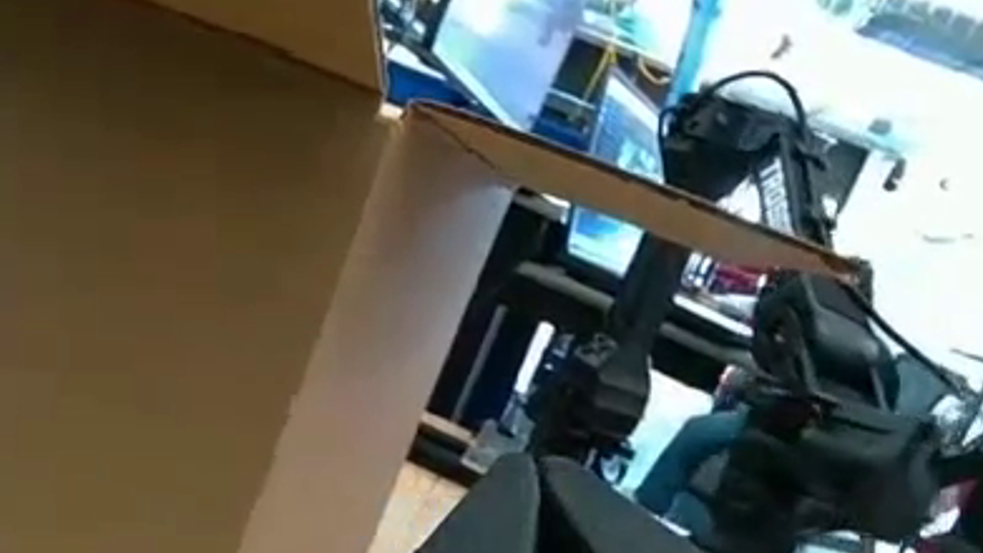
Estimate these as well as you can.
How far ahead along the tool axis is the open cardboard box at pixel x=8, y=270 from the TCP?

Roughly 13.0 cm.

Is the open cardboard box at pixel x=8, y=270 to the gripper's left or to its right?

I'm going with left.

